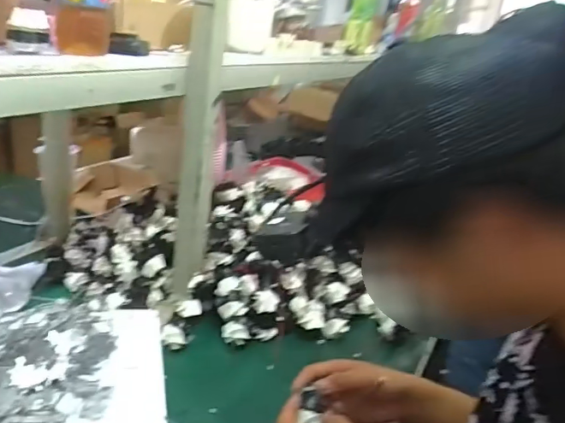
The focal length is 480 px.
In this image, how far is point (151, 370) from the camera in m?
0.62

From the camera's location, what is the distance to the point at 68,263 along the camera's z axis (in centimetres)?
83.3

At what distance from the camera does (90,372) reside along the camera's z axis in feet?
1.91

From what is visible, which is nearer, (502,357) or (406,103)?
(406,103)

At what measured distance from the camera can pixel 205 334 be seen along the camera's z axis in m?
0.76

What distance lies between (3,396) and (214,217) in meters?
0.45

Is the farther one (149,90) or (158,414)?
(149,90)

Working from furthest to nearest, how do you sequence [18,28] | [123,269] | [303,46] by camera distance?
[303,46] → [123,269] → [18,28]

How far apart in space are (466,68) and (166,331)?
1.731ft

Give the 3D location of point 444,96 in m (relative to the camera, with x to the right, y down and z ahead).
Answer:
(0.113, -0.084, 0.374)

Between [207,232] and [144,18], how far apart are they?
0.36 metres

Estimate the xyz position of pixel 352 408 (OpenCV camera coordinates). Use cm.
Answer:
(9.0, 27.3, 71.1)

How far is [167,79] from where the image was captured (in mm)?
647

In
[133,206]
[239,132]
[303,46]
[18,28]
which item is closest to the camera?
[18,28]

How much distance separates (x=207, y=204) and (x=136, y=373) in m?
0.29

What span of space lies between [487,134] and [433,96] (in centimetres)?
4.5

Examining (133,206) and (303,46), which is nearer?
(133,206)

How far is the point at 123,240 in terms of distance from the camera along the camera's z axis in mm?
832

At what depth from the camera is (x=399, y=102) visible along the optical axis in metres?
0.39

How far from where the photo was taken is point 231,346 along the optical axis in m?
0.75

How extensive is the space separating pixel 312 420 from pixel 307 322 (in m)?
0.25

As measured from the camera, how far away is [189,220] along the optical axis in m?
0.78

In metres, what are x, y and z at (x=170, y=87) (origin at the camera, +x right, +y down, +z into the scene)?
(-0.160, -0.176, 0.662)
